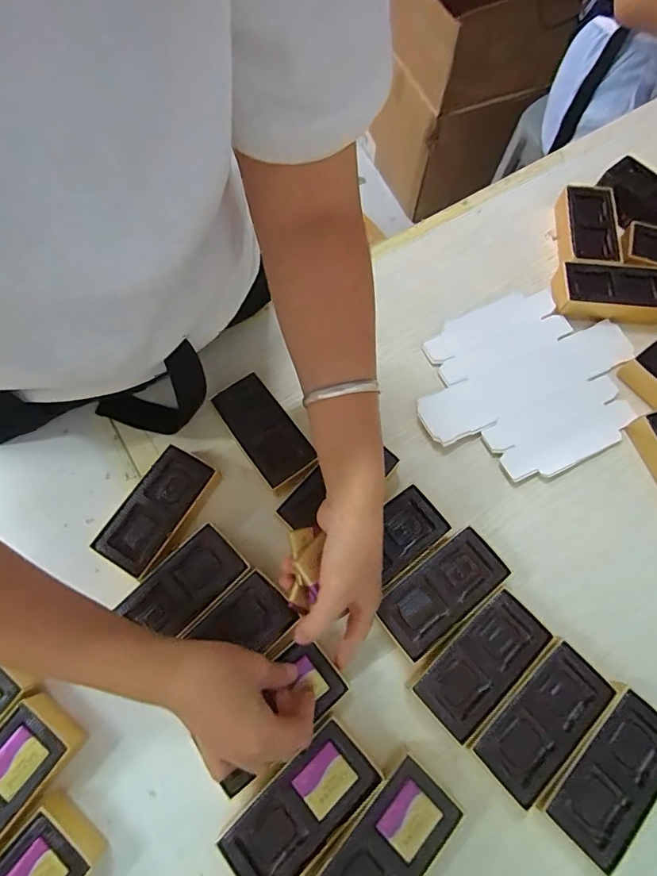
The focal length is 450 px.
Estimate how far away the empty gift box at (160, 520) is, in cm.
41.6
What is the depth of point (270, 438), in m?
0.427
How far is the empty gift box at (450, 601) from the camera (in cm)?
39.2
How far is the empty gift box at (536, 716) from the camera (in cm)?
35.6
